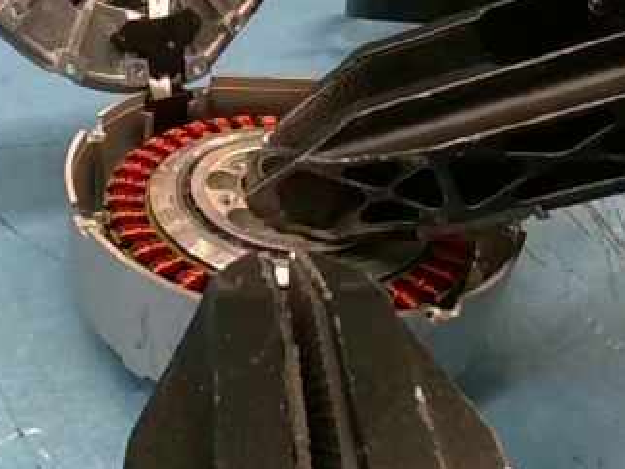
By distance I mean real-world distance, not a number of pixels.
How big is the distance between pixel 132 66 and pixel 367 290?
0.113m

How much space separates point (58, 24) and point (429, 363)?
12.8 centimetres

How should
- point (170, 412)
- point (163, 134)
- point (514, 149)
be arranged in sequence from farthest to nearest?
1. point (163, 134)
2. point (514, 149)
3. point (170, 412)

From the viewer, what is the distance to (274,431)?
6.6 cm

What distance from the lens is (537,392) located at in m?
0.171

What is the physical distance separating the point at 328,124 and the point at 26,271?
0.082 m

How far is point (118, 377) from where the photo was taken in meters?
0.153

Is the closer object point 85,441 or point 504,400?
point 85,441

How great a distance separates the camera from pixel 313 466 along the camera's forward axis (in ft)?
0.236

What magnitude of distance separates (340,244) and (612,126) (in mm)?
52

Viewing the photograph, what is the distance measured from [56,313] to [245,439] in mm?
112

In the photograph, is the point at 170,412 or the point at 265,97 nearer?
the point at 170,412

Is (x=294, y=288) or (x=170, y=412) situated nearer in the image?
(x=170, y=412)

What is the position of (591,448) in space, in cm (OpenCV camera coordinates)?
(5.5, 4.3, 16.1)

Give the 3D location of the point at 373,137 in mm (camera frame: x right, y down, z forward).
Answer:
(10, -17, 134)

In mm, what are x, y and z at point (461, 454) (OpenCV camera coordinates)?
(13, 19, 68)

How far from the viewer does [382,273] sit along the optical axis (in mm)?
145

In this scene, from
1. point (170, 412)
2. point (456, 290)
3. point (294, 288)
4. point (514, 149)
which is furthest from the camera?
point (456, 290)

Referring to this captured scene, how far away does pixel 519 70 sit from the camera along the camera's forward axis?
0.126 m

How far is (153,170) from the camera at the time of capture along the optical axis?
16.7cm

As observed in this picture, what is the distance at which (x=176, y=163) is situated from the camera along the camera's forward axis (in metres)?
0.167

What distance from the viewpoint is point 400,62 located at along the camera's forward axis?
155 millimetres
